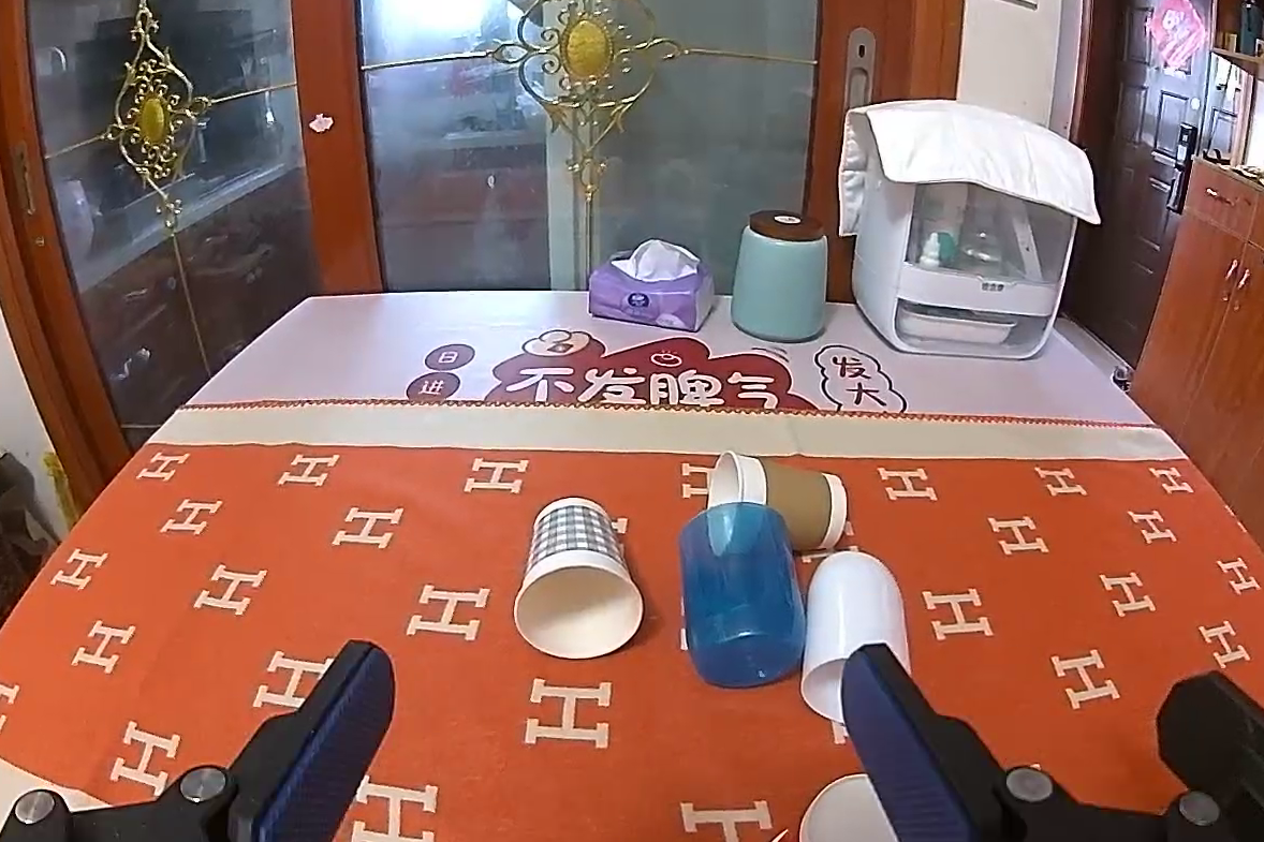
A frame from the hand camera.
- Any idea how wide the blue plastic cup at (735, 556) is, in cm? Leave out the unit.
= 6.8
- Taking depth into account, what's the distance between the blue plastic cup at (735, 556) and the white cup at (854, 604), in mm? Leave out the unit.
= 77
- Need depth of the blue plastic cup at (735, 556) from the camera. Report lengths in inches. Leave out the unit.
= 15.3
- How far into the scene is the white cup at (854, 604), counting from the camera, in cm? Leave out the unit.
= 35.3
